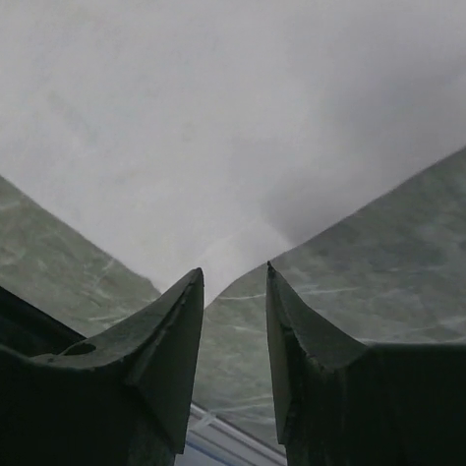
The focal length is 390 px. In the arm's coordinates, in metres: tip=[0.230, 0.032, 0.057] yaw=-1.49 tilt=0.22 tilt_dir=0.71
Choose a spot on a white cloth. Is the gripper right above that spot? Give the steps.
White cloth: at (197, 131)
Spot straight below the gripper: (251, 202)
Error right in the picture ≈ -0.024 m
Error up in the picture ≈ 0.035 m
Picture right, in the arm's axes = (cos(yaw), sin(yaw)) = (cos(-1.49), sin(-1.49)) = (0.081, -0.997)
Picture up, in the arm's axes = (-sin(yaw), cos(yaw)) = (0.997, 0.081)
Move = error right × picture right + error up × picture up = -0.024 × (0.081, -0.997) + 0.035 × (0.997, 0.081) = (0.033, 0.027) m
New position = tip + move = (0.230, 0.032) + (0.033, 0.027) = (0.263, 0.059) m
Length of the move = √(0.033² + 0.027²) = 0.043 m
Lined up (within 0.02 m)? 0.043 ≥ 0.02, so no
